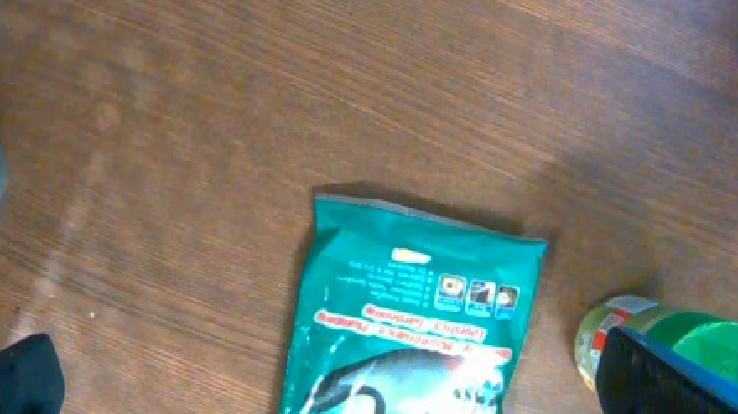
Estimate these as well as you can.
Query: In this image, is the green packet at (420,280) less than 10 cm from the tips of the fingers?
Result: no
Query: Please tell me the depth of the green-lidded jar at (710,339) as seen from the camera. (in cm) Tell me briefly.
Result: Estimated at 25.6 cm.
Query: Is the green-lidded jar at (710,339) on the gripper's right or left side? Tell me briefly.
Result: Looks like right.
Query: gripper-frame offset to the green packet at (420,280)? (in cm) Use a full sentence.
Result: It's 5.0 cm to the right, 12.2 cm down and 18.1 cm forward.
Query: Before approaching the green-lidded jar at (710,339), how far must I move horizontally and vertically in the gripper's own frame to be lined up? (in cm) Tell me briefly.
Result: Shift 17.9 cm to the right and 11.2 cm down.
